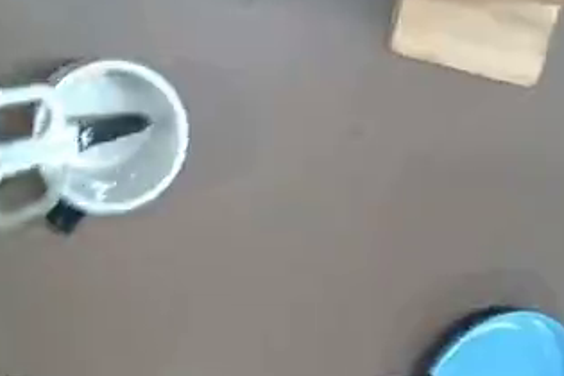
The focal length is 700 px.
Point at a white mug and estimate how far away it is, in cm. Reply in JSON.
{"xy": [119, 176], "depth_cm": 48.6}
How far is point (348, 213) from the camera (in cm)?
60.6
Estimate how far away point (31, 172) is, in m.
0.504
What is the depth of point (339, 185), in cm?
59.6
